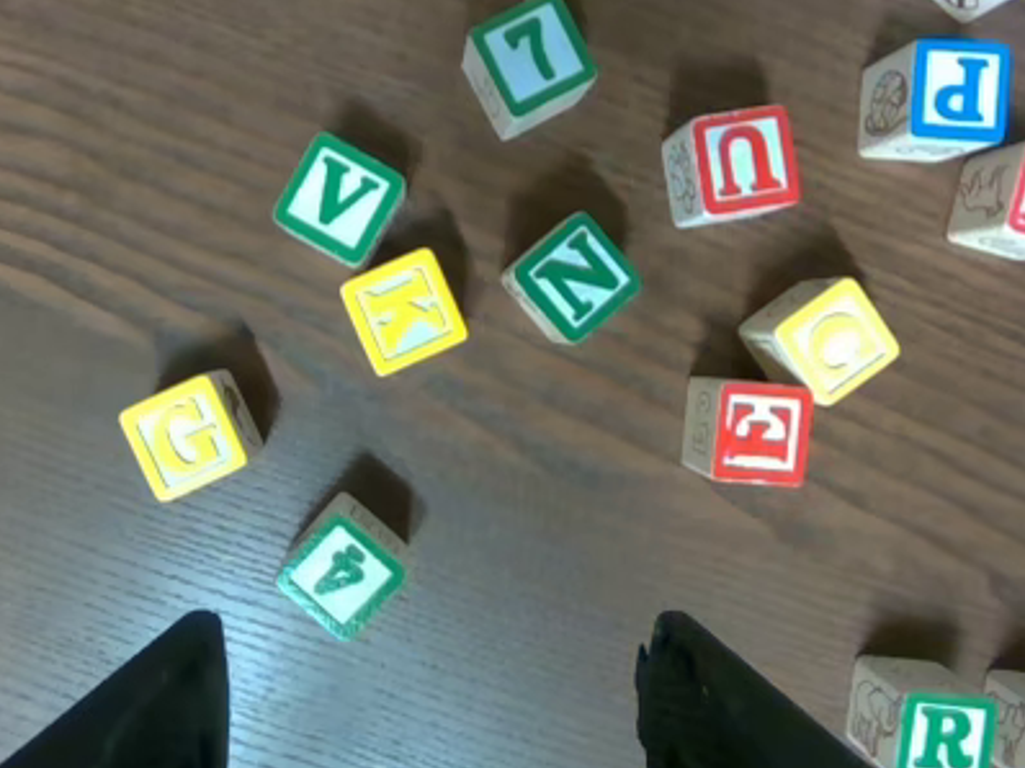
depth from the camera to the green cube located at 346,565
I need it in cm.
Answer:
25.3 centimeters
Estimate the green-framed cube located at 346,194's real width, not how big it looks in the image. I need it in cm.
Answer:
3.1 centimeters
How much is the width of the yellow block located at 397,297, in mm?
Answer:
29 millimeters
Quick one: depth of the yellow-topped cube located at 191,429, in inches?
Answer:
9.8 inches
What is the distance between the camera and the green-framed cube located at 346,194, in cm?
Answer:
24.7 centimeters
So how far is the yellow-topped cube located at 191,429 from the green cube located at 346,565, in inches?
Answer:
2.4 inches
